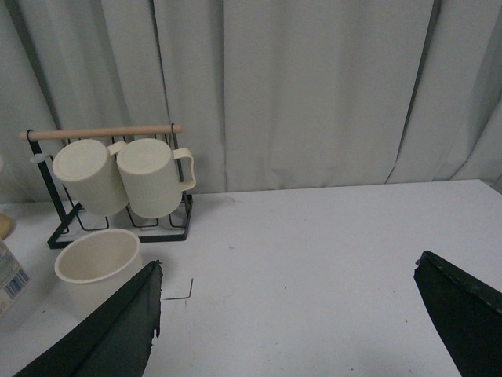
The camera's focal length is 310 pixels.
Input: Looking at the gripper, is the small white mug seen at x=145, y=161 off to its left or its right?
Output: My answer: left.
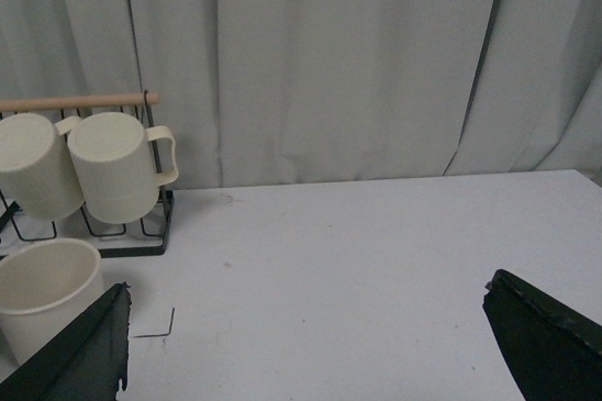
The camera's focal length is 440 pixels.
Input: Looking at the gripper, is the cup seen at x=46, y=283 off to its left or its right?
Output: My answer: left.
